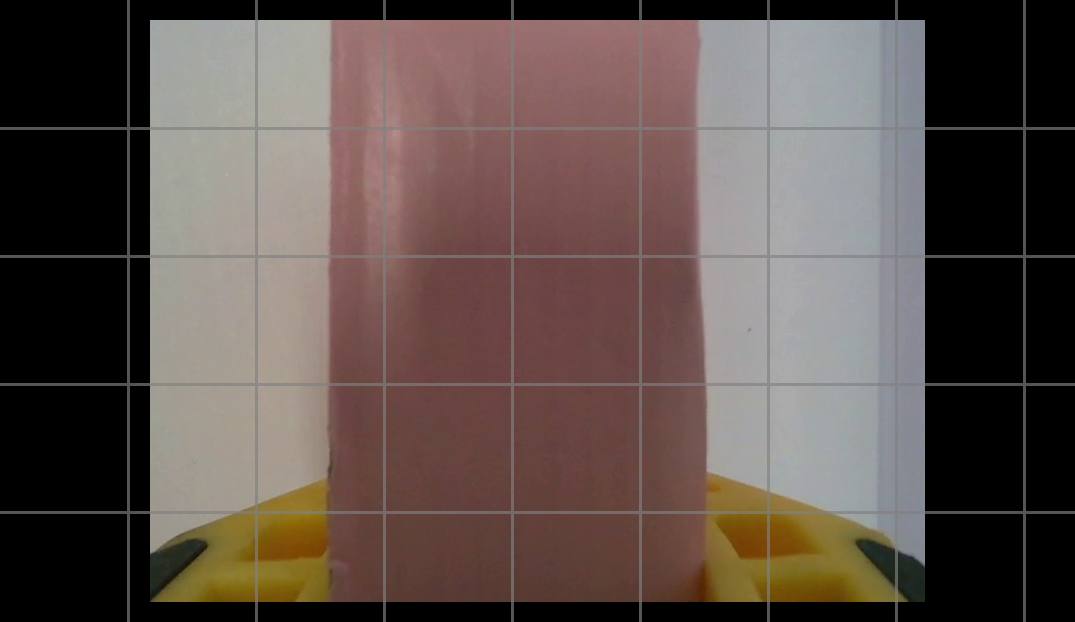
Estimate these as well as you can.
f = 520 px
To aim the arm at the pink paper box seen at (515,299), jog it 0.002 m to the left and 0.048 m up.
